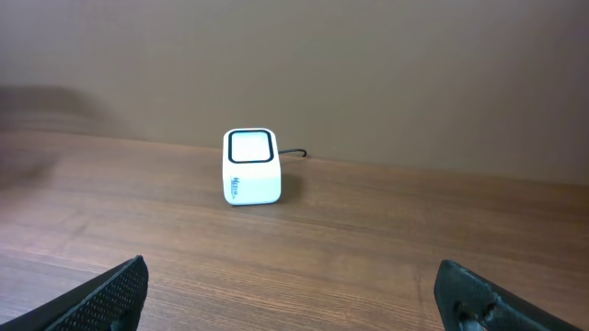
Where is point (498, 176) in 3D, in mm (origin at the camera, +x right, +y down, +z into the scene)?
(412, 23, 589)

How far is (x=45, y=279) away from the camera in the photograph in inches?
13.07

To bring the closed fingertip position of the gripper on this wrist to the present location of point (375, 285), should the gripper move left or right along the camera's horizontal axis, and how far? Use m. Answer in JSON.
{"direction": "right", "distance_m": 0.096}

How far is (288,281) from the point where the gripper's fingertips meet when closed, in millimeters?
261

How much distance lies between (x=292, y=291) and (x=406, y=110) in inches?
16.11

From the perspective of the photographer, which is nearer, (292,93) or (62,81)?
(292,93)

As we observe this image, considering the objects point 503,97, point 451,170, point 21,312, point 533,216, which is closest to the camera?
point 21,312

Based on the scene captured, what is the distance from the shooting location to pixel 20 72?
2.339 feet

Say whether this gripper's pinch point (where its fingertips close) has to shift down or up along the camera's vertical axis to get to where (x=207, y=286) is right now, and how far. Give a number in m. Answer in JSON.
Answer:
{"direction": "down", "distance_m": 0.100}

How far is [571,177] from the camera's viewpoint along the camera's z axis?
0.562 meters

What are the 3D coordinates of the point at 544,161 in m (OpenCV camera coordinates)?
(0.479, -0.006, 0.559)

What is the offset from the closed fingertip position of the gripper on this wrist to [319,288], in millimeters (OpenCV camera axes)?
(32, 102, 235)

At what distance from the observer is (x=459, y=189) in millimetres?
538

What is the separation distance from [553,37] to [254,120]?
1.767 ft

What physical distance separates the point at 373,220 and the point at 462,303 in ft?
1.241

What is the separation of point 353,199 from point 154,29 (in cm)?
51.8

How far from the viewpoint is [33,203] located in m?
0.469

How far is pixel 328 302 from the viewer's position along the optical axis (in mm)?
313

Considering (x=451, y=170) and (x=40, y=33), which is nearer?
(x=451, y=170)

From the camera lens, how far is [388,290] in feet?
1.080

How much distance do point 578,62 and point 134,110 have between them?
0.861m

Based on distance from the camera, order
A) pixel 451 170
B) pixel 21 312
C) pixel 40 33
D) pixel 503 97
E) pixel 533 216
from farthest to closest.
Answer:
1. pixel 40 33
2. pixel 451 170
3. pixel 503 97
4. pixel 533 216
5. pixel 21 312

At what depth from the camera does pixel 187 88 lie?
64.4cm

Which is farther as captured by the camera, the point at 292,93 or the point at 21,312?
the point at 292,93

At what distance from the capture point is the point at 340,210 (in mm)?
472

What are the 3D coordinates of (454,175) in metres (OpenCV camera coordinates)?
(0.324, 0.021, 0.591)
